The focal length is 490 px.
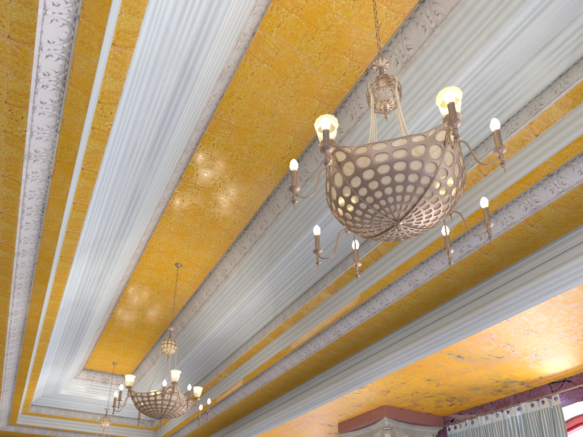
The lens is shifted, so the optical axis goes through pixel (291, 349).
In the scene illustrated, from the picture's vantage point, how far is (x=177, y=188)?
508 cm

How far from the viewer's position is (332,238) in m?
5.02

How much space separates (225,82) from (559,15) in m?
2.35

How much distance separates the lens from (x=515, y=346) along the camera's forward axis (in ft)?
15.1

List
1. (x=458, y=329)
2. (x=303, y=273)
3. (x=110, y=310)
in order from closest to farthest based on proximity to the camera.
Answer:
1. (x=458, y=329)
2. (x=303, y=273)
3. (x=110, y=310)

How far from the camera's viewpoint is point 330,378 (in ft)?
21.5

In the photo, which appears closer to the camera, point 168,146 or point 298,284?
point 168,146

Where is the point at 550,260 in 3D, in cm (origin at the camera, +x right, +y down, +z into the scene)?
(209, -72, 393)

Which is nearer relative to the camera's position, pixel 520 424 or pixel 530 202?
pixel 530 202

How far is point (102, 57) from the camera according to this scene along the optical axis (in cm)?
279

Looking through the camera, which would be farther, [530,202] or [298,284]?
[298,284]

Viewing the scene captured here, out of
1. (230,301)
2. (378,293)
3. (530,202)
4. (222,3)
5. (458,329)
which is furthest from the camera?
(230,301)

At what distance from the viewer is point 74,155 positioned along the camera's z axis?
331 cm

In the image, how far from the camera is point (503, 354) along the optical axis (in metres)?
4.78

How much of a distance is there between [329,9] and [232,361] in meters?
4.76

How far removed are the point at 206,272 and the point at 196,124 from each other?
261cm

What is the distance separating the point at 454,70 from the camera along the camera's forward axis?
11.1ft

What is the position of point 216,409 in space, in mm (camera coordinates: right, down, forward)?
(-1330, 1067, 8599)

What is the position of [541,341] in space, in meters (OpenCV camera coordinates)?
(2.31, -0.08, 4.50)

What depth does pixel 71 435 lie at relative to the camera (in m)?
10.3

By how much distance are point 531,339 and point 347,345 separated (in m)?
2.11

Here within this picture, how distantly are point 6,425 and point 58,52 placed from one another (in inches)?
350

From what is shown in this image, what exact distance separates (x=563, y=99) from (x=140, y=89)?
282 centimetres
